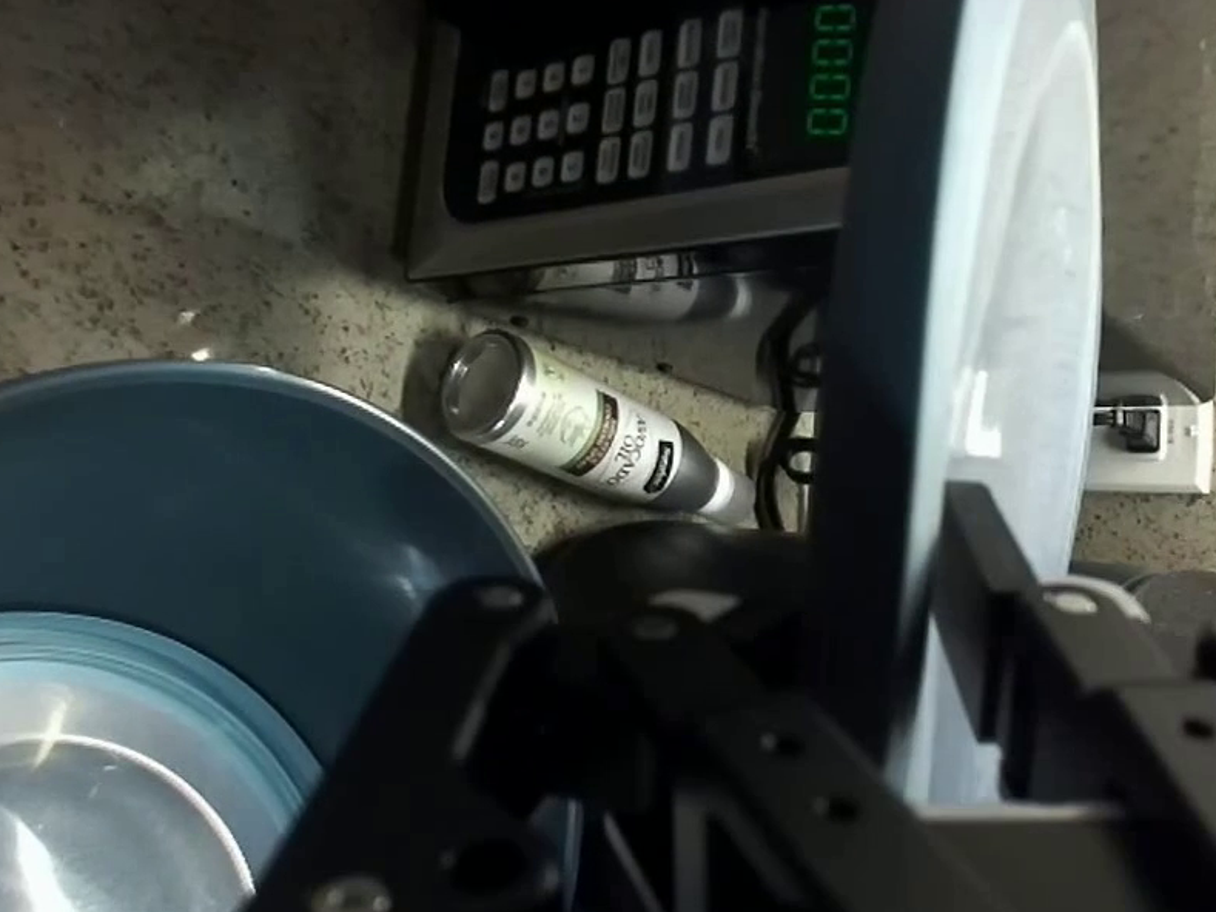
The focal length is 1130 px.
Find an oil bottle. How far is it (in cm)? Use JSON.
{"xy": [598, 427], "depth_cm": 52.5}
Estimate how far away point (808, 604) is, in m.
0.14
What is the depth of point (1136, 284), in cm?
47.2
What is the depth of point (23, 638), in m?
0.35
